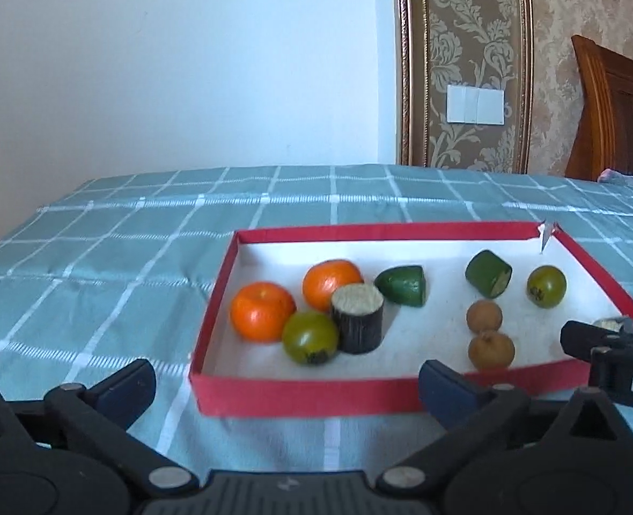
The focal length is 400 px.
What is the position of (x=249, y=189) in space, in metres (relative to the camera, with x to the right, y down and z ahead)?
(-0.096, -0.098, 0.567)

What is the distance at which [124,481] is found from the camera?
0.190 ft

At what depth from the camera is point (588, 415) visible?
0.08 metres

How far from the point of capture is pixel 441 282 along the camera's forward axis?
33.3 cm

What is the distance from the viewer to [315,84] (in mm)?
847

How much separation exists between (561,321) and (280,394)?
0.23 metres

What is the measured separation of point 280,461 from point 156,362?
0.377 ft

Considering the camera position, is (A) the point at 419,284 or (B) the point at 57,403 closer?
(B) the point at 57,403

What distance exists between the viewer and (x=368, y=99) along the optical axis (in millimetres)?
891

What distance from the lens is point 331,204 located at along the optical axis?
1.687 feet

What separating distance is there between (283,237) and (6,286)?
0.984 feet

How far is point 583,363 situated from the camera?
199 millimetres

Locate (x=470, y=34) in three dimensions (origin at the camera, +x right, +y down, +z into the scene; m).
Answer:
(0.372, -0.524, 0.789)

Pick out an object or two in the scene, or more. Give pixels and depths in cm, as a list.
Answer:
- red tray (298, 394): 19.6 cm

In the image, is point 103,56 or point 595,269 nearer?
point 595,269

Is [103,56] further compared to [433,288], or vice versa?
[103,56]

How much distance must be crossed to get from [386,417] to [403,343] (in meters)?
0.07

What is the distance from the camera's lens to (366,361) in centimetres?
25.1
